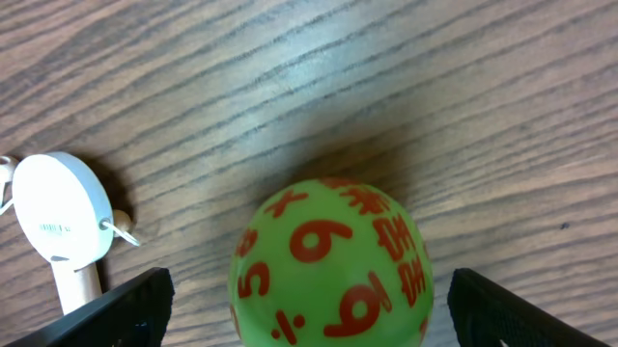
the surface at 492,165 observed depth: 0.13 m
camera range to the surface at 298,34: 0.12 m
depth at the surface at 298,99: 0.13 m
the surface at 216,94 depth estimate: 0.13 m
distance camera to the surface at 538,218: 0.13 m
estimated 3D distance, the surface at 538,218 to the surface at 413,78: 0.08 m
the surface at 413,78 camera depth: 0.12 m
